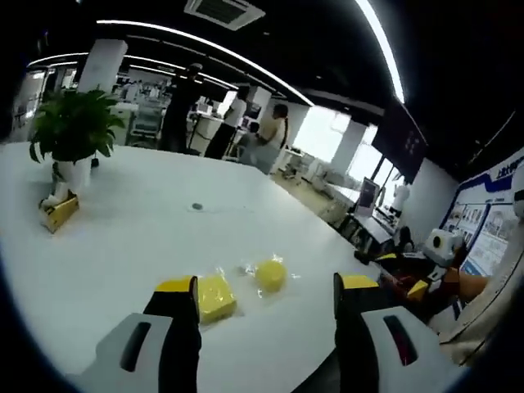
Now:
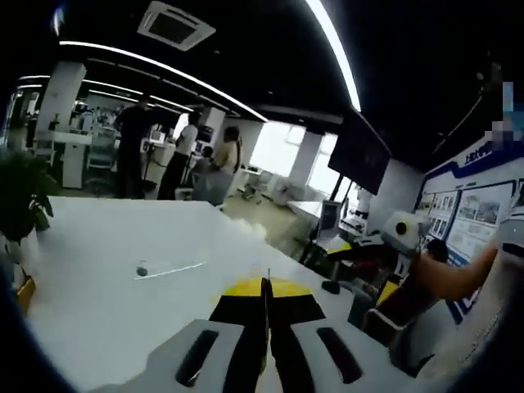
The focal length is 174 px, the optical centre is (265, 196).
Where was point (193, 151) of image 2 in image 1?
[239, 125]
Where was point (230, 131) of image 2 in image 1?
[279, 108]
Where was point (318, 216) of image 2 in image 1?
[354, 201]
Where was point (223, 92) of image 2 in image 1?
[270, 72]
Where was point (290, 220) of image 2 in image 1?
[325, 204]
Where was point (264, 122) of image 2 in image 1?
[310, 106]
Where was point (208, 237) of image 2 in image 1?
[257, 194]
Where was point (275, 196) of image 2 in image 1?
[314, 180]
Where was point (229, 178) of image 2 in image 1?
[275, 153]
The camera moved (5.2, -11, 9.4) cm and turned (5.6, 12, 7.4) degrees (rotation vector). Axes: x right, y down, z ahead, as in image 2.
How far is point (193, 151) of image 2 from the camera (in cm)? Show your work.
In image 1: (239, 125)
Lens distortion: too large to triangulate
Depth ~ 351.3 cm
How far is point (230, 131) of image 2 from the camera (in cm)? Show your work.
In image 1: (279, 108)
Lens distortion: too large to triangulate
Depth ~ 208.6 cm
